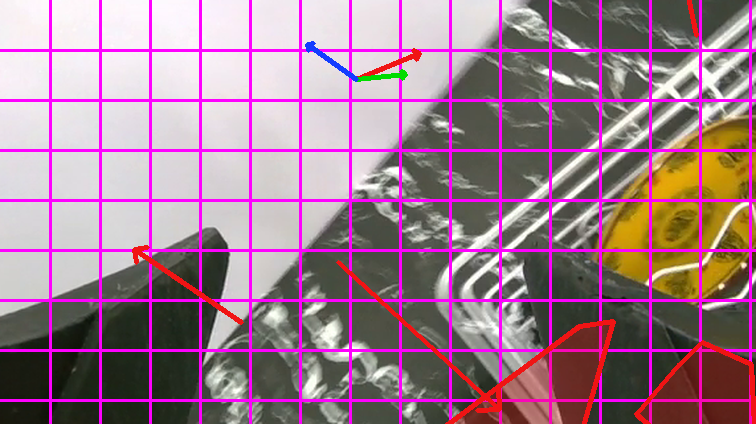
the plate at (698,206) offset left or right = 8 inches to the right.
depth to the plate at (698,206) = 12 inches.
